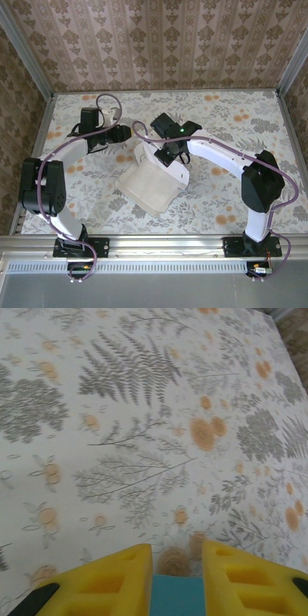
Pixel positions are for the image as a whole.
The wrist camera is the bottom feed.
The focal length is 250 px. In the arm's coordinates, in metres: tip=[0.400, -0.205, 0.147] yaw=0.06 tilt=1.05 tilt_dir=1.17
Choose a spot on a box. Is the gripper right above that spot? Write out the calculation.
Box: at (177, 596)
Spot straight below the gripper: (69, 567)
Offset right in the picture ≈ 0.062 m
Offset up in the picture ≈ -0.020 m
Picture right, in the arm's axes = (cos(yaw), sin(yaw)) = (cos(0.06), sin(0.06)) = (0.998, 0.060)
Picture up, in the arm's axes = (-sin(yaw), cos(yaw)) = (-0.060, 0.998)
Move = offset right · picture right + offset up · picture up = 0.062 · (0.998, 0.060) + (-0.020) · (-0.060, 0.998) = (0.063, -0.016) m
New position = tip + move = (0.400, -0.205) + (0.063, -0.016) = (0.463, -0.221) m
Length of the move = √(0.063² + (-0.016)²) = 0.065 m
Lined up (within 0.02 m)? 0.065 ≥ 0.02, so no
